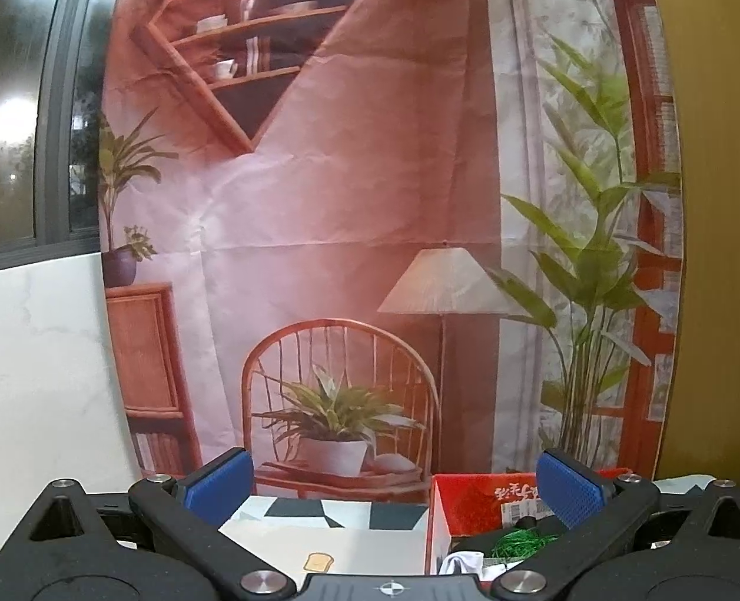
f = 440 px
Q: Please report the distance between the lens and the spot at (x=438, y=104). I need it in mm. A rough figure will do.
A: 733
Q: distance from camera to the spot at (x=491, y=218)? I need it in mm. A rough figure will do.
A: 745
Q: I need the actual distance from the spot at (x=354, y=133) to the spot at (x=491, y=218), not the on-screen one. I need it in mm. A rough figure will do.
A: 289
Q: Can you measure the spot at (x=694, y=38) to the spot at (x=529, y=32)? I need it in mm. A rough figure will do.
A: 387
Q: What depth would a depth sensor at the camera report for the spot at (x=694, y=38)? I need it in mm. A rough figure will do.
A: 612
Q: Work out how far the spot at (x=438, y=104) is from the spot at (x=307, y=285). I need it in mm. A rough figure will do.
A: 412
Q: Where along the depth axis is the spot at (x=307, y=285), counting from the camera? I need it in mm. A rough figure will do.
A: 811
